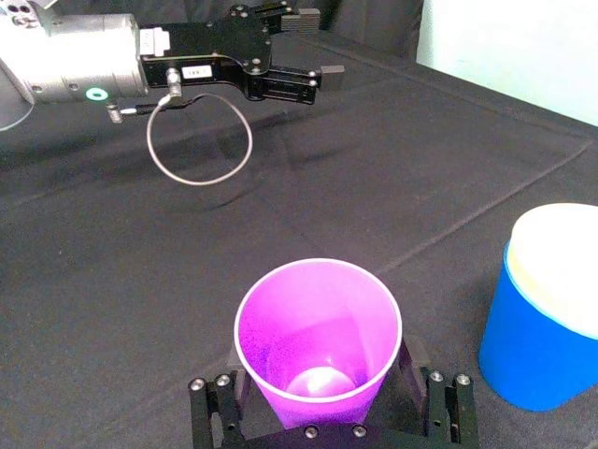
<question>For this image, is the camera closer to the spot at pixel (32, 81) or not, when compared with the purple cup at pixel (318, 332)?
a. No
b. Yes</question>
<answer>a</answer>
<question>For this image, is the camera closer to the spot at pixel (457, 425) or not, when compared with the spot at pixel (185, 79)?
a. Yes
b. No</question>
<answer>a</answer>
<question>For this image, is the camera closer to the spot at pixel (344, 58) or not, when compared with the spot at pixel (206, 65)?
a. No
b. Yes</question>
<answer>a</answer>
<question>For this image, is the camera closer to the spot at pixel (327, 154) or not, when compared with the spot at pixel (72, 238)?
a. Yes
b. No</question>
<answer>b</answer>
